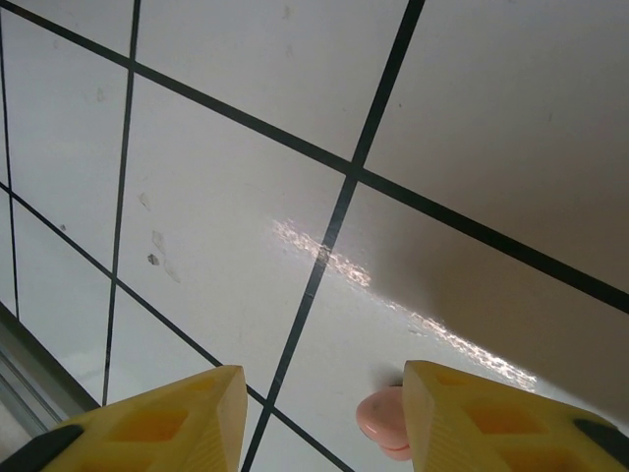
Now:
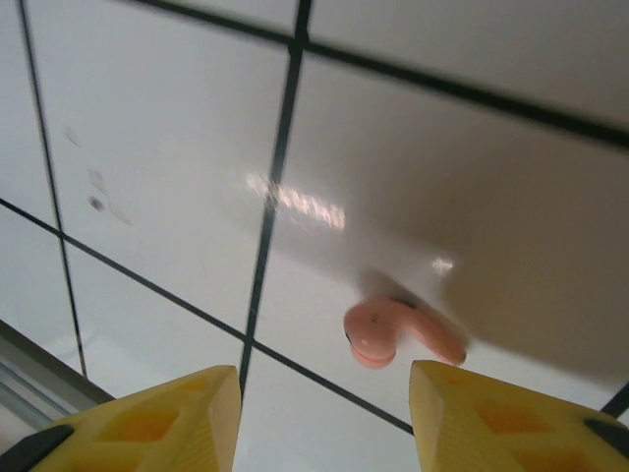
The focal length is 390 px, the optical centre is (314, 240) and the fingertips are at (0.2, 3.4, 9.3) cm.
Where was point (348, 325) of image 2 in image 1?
[362, 414]
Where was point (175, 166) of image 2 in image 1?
[231, 243]
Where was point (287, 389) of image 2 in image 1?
[296, 458]
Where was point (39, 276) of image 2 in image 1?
[84, 310]
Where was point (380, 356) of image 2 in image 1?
[392, 445]
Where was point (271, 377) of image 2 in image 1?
[284, 443]
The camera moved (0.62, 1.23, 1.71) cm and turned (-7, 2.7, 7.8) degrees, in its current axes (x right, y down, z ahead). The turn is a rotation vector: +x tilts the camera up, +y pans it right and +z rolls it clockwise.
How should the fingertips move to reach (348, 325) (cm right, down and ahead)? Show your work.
Match in image 1: (362, 414)
Lens distortion: small
Without the rotation = (362, 414) rotated by (7, -2.7, -7.8) degrees = (361, 353)
Shift in y = 353 - 325 = 28 px
Pixels from centre = 353 - 240 = 113 px
Depth = (focal length * move down - pixels from centre * move ahead) / shift = (390 * 1.23 - 113 * 1.71) / 28 = (479.7 - 193.23) / 28 = 286.47 / 28 = 10.2 cm
Right of the camera = (x - centre x) * depth / focal length = (348 - 314) * 10.2 / 390 = 0.9 cm
Down from the camera = (y - centre y) * depth / focal length = (325 - 240) * 10.2 / 390 = 2.2 cm
From the fingertips = (right, down, depth) - fingertips = (0.9, 2.2, 10.2) - (0.2, 3.4, 9.3) = (0.7, -1.2, 0.9) cm
Between the fingers? maybe
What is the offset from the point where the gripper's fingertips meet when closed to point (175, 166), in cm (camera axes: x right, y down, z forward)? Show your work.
Match in image 1: (231, 243)
Lens distortion: small
Without the rotation = (231, 243) rotated by (7, -2.7, -7.8) degrees = (209, 208)
Shift in y = 208 - 166 = 42 px
Pixels from centre = 208 - 240 = -32 px
Depth = (focal length * move down - pixels from centre * move ahead) / shift = (390 * 1.23 - (-32) * 1.71) / 42 = (479.7 - (-54.72)) / 42 = 534.42 / 42 = 12.7 cm
Right of the camera = (x - centre x) * depth / focal length = (175 - 314) * 12.7 / 390 = -4.5 cm
Down from the camera = (y - centre y) * depth / focal length = (166 - 240) * 12.7 / 390 = -2.4 cm
From the fingertips = (right, down, depth) - fingertips = (-4.5, -2.4, 12.7) - (0.2, 3.4, 9.3) = (-4.7, -5.8, 3.4) cm
Between the fingers? no
